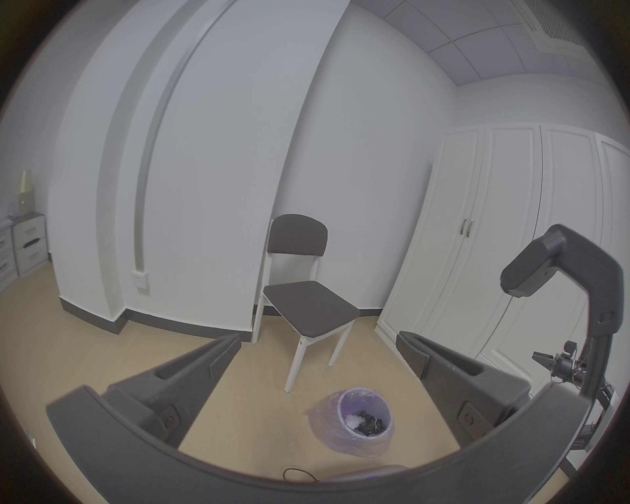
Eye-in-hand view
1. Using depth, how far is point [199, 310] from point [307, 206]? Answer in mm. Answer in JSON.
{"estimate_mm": 896}
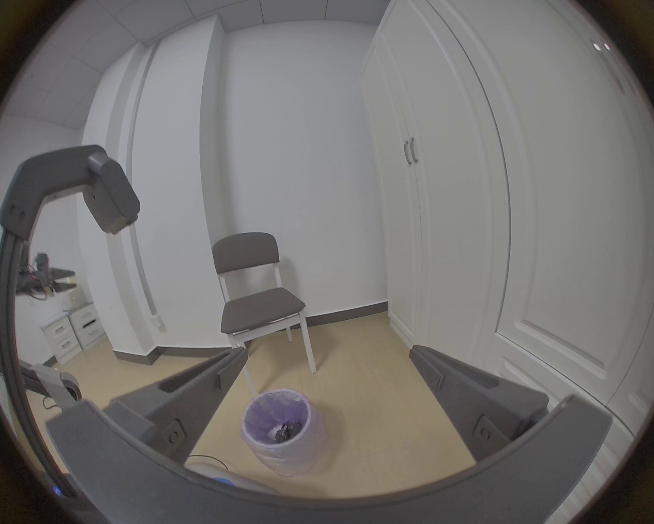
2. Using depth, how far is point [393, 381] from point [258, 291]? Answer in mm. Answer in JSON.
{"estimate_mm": 1060}
